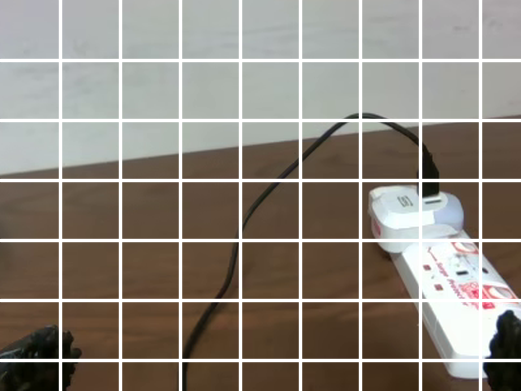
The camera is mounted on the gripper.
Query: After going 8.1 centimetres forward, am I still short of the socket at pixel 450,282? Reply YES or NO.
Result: YES.
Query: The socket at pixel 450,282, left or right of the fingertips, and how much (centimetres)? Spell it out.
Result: Right: thirteen centimetres.
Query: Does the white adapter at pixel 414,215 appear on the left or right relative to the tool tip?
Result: Right.
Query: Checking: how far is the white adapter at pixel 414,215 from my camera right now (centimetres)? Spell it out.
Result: Thirty-three centimetres.
